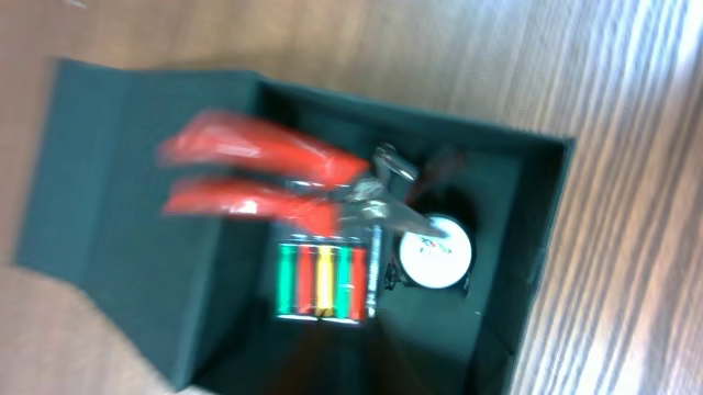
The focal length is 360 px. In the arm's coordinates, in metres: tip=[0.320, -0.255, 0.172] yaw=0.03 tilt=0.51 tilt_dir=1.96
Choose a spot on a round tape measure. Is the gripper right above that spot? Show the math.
Round tape measure: at (435, 257)
Where the gripper would land: (395, 248)
Gap right in the image ≈ 0.028 m
Gap up in the image ≈ -0.001 m
Image right, in the arm's axes = (cos(yaw), sin(yaw)) = (cos(0.03), sin(0.03)) = (1.000, 0.030)
Image up, in the arm's axes = (-sin(yaw), cos(yaw)) = (-0.030, 1.000)
Move = gap right · image right + gap up · image up = 0.028 · (1.000, 0.030) + (-0.001) · (-0.030, 1.000) = (0.028, 0.000) m
Goal = tip + move = (0.320, -0.255) + (0.028, 0.000) = (0.348, -0.255) m
Length of the move = √(0.028² + 0.000²) = 0.028 m
Lined up (within 0.02 m)? 0.028 ≥ 0.02, so no
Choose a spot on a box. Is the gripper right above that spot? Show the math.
Box: at (169, 272)
Where the gripper would land: (395, 248)
Gap right in the image ≈ -0.143 m
Gap up in the image ≈ -0.014 m
Image right, in the arm's axes = (cos(yaw), sin(yaw)) = (cos(0.03), sin(0.03)) = (1.000, 0.030)
Image up, in the arm's axes = (-sin(yaw), cos(yaw)) = (-0.030, 1.000)
Move = gap right · image right + gap up · image up = -0.143 · (1.000, 0.030) + (-0.014) · (-0.030, 1.000) = (-0.143, -0.018) m
Goal = tip + move = (0.320, -0.255) + (-0.143, -0.018) = (0.177, -0.273) m
Length of the move = √((-0.143)² + (-0.018)²) = 0.144 m
Lined up (within 0.02 m)? 0.144 ≥ 0.02, so no
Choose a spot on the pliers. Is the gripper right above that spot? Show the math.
Pliers: at (227, 138)
Where the gripper would land: (395, 248)
Gap right in the image ≈ -0.069 m
Gap up in the image ≈ 0.063 m
Image right, in the arm's axes = (cos(yaw), sin(yaw)) = (cos(0.03), sin(0.03)) = (1.000, 0.030)
Image up, in the arm's axes = (-sin(yaw), cos(yaw)) = (-0.030, 1.000)
Move = gap right · image right + gap up · image up = -0.069 · (1.000, 0.030) + 0.063 · (-0.030, 1.000) = (-0.071, 0.061) m
Goal = tip + move = (0.320, -0.255) + (-0.071, 0.061) = (0.249, -0.194) m
Length of the move = √((-0.071)² + 0.061²) = 0.094 m
Lined up (within 0.02 m)? 0.094 ≥ 0.02, so no
